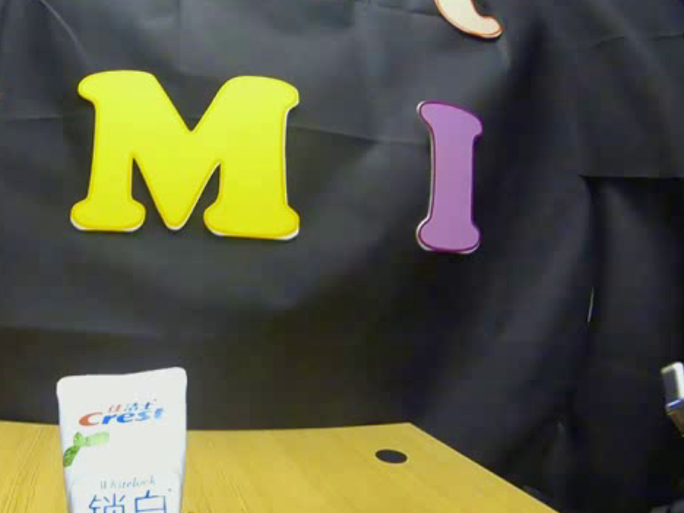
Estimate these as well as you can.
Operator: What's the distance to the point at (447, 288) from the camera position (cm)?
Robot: 77.7 centimetres
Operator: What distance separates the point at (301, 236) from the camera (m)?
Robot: 0.676 metres
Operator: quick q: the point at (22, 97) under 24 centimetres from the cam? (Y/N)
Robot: N
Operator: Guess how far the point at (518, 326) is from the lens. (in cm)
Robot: 79.5 centimetres
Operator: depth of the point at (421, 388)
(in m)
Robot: 0.771 metres
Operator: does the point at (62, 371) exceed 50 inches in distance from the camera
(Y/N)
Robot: N
